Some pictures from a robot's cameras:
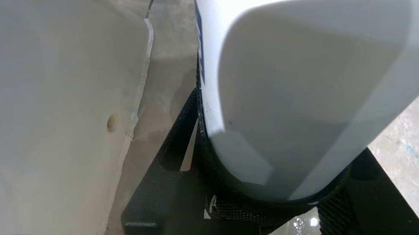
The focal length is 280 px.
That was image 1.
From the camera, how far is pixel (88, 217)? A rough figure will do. It's 24 centimeters away.
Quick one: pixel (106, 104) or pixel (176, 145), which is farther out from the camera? I'd go with pixel (106, 104).
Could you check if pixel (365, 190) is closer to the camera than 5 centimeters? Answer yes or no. no
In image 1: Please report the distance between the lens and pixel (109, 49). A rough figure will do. The camera is 24 centimeters from pixel (109, 49).
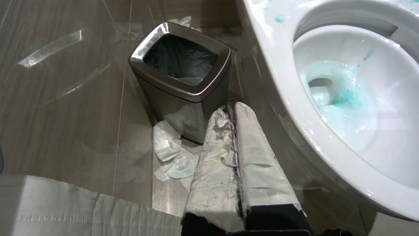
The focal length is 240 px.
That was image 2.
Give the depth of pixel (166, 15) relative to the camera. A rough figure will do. Pixel (166, 15) sits about 102 centimeters away.
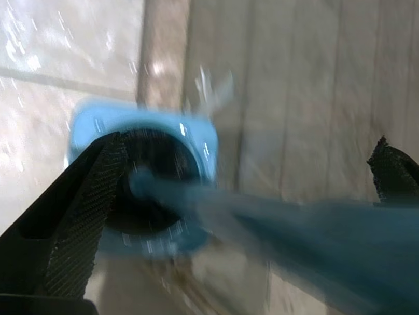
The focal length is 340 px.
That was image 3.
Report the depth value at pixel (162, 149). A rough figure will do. Looks like 22 centimeters.
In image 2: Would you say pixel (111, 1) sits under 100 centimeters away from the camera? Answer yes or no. yes
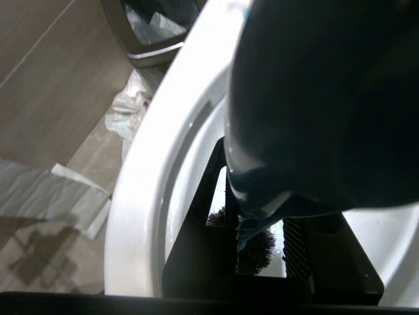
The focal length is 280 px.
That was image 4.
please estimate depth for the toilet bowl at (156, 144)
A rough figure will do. I'd say 29 centimeters.
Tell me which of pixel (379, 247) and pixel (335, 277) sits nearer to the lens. Looks like pixel (335, 277).
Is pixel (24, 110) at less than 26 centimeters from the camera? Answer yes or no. no
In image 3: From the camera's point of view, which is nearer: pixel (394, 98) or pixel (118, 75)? I'd say pixel (118, 75).
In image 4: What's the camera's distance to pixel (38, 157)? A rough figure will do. Somewhere near 67 centimeters.
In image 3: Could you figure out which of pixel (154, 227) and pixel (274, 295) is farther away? Pixel (274, 295), by depth.
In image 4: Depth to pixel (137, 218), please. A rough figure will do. It's about 28 centimeters away.
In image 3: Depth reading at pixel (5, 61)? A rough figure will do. It's roughly 33 centimeters from the lens.
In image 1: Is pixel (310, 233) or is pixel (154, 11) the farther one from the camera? Pixel (154, 11) sits farther back.
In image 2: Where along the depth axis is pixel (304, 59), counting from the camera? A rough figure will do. Its depth is about 58 centimeters.
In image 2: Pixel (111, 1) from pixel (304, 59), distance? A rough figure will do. Around 47 centimeters, point to point.
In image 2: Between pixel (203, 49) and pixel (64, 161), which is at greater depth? Pixel (203, 49) is the farther one.
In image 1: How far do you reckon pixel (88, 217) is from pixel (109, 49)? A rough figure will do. approx 14 centimeters
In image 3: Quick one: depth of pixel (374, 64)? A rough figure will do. Pixel (374, 64) sits about 51 centimeters away.
